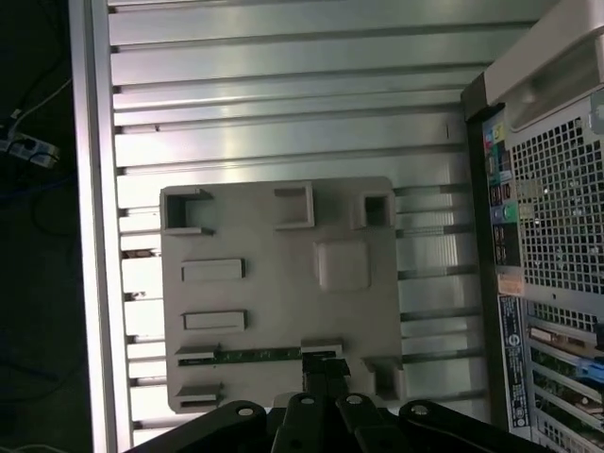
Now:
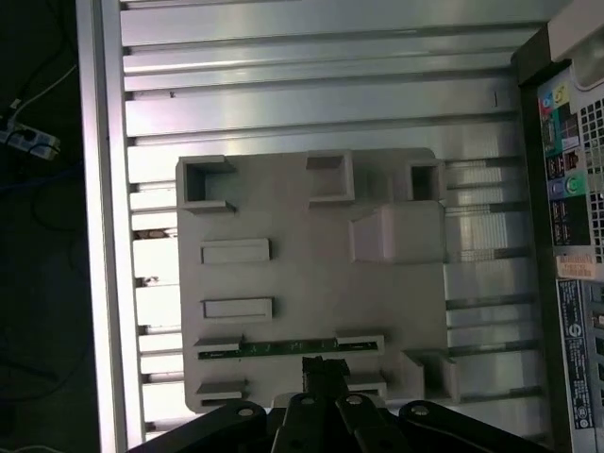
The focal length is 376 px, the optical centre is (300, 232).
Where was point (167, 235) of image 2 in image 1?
[153, 254]
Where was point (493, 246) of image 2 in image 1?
[445, 264]
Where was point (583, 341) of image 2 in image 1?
[521, 349]
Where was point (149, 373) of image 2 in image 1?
[136, 377]
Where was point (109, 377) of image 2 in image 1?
[101, 381]
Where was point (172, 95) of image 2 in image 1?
[157, 129]
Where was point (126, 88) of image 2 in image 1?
[116, 123]
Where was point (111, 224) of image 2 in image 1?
[103, 245]
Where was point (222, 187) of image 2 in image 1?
[200, 213]
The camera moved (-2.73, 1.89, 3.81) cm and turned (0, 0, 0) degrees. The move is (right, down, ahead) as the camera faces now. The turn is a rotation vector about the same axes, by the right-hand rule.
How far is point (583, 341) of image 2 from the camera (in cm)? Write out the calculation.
In image 1: (521, 349)
Lens distortion: small
Without the rotation = (521, 349) rotated by (0, 0, 0) degrees = (521, 349)
Shift in x = 521 − 583 = -62 px
Pixels from centre = 521 − 300 = 221 px
Depth = (focal length × move right − pixels from centre × move ahead) / shift = (376 × (-2.73) − 221 × 3.81) / (-62) = (-1026.48 − 842.01) / (-62) = -1868.49 / (-62) = 30.1 cm
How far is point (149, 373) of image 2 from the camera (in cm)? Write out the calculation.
In image 1: (136, 377)
Lens distortion: small
Without the rotation = (136, 377) rotated by (0, 0, 0) degrees = (136, 377)
Shift in x = 136 − 149 = -13 px
Pixels from centre = 136 − 300 = -164 px
Depth = (focal length × move right − pixels from centre × move ahead) / shift = (376 × (-2.73) − (-164) × 3.81) / (-13) = (-1026.48 − (-624.84)) / (-13) = -401.64 / (-13) = 30.9 cm
